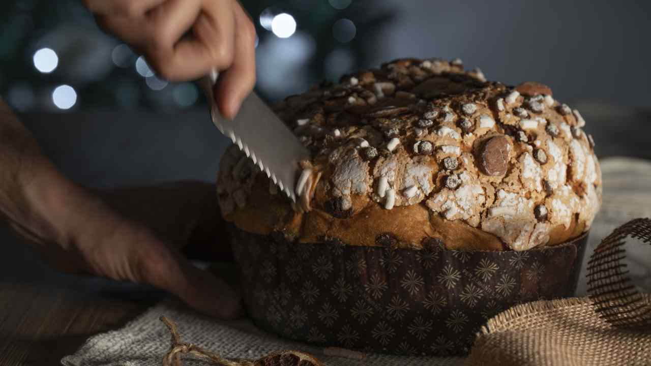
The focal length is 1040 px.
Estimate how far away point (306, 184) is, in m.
0.589
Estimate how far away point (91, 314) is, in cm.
69.1
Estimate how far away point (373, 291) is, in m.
0.592
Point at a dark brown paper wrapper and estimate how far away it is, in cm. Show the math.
Position in the image: (392, 291)
Edges: (244, 294), (574, 288)
Size in the image = √((574 - 244)² + (294 - 288)²) = 330 px
Real size ≈ 18.9 cm
Distance = focal length · real size / size in the image = 1040 · 18.9 / 330 = 59.6 cm
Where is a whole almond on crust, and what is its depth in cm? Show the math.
Position in the image: (495, 155)
Edges: (490, 175), (500, 134)
Size in the image = √((500 - 490)² + (175 - 134)²) = 42 px
Real size ≈ 2.3 cm
Distance = focal length · real size / size in the image = 1040 · 2.3 / 42 = 57.0 cm
